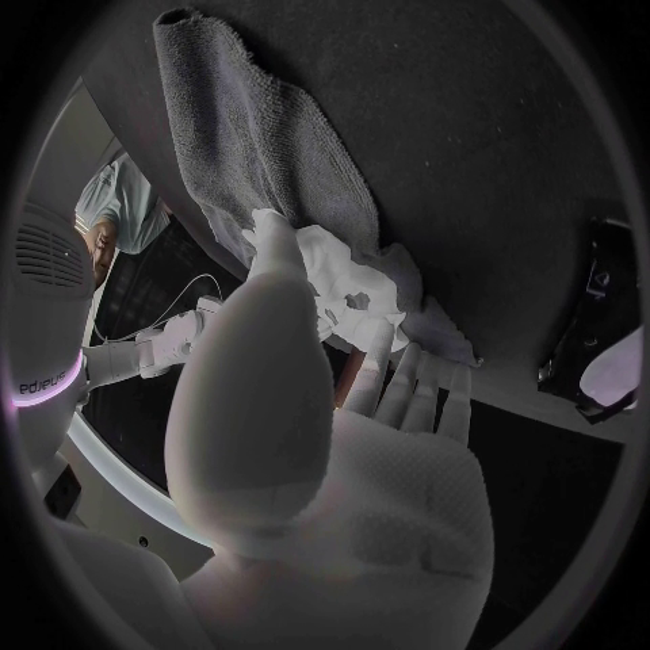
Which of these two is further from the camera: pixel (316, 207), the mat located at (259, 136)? Pixel (316, 207) is the more distant one.
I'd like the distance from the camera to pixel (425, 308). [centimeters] Pixel (425, 308) sits about 11.9 cm away.
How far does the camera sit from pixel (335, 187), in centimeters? Roughly 7.9 cm.
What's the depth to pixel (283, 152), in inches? Somewhere near 2.7 in.
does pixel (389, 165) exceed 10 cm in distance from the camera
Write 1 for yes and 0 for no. 0
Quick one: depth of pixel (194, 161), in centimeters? Around 8.3 cm.
